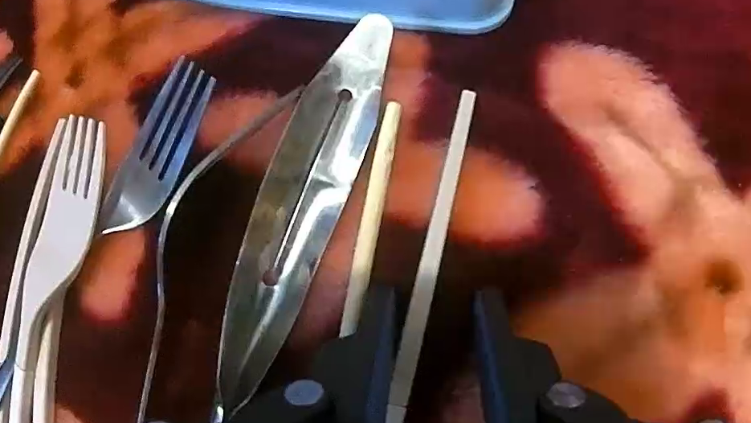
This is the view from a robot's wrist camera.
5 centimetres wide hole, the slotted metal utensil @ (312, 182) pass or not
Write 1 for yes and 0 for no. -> 1
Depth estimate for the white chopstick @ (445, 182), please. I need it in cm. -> ~13.3 centimetres.
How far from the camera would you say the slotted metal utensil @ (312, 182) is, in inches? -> ~5.0 inches.
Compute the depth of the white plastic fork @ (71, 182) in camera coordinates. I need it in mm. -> ~122 millimetres.
